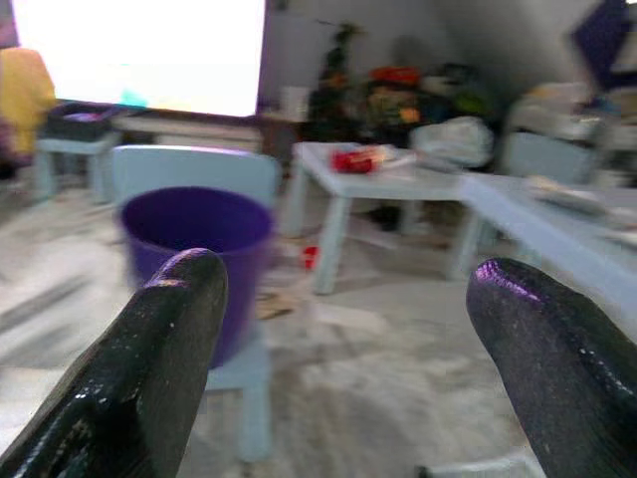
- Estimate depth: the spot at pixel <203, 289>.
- The camera is 8.0cm from the spot at pixel <203, 289>.
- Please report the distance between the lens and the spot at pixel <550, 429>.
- Estimated at 7.1cm.
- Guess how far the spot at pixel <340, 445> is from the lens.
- The camera is 98.5cm from the spot at pixel <340, 445>.
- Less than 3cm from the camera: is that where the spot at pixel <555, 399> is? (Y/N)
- N.
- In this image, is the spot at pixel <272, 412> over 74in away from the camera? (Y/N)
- N.
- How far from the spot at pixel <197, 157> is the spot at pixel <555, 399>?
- I'd say 91.2cm.
